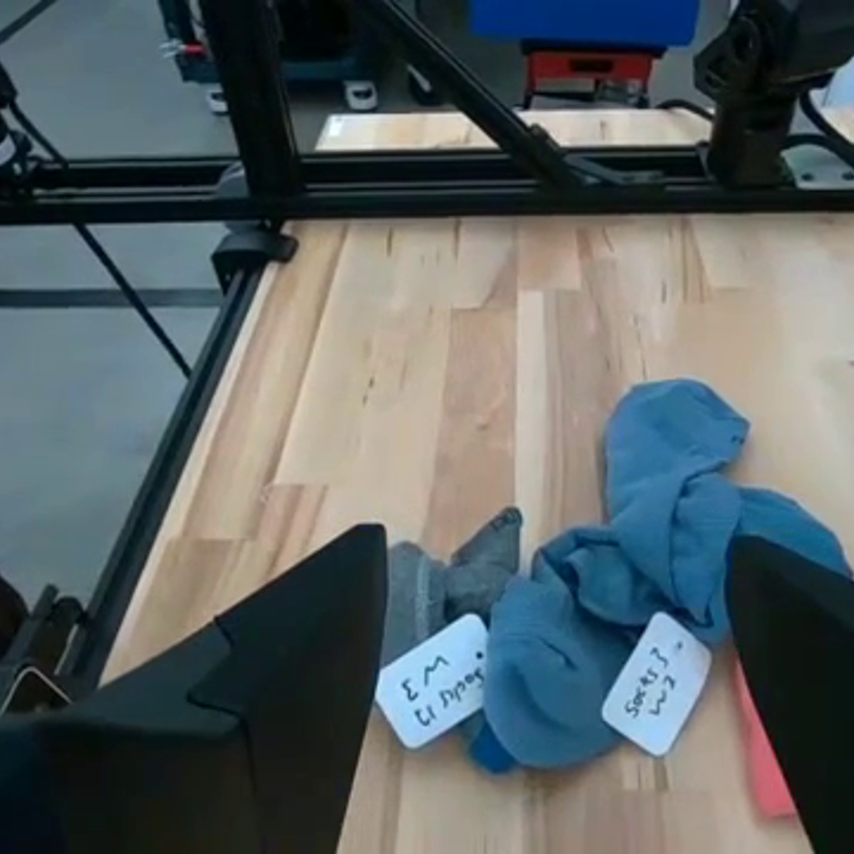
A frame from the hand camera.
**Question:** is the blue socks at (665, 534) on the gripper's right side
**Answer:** yes

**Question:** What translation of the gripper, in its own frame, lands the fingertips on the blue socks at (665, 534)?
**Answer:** right by 6.3 cm, down by 9.9 cm and forward by 19.5 cm

